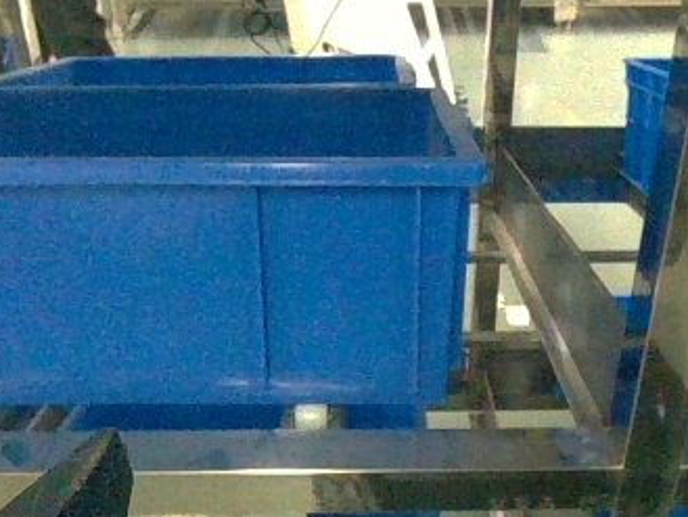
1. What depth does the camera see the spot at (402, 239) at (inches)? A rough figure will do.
Depth: 20in.
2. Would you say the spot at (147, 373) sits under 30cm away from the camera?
no
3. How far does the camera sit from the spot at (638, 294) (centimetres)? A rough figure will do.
Around 48cm.
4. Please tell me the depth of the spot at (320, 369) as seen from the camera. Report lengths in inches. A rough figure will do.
About 22in from the camera.
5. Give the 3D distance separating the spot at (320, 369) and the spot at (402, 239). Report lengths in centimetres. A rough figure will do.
It comes to 11cm.
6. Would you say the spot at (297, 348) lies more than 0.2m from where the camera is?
yes
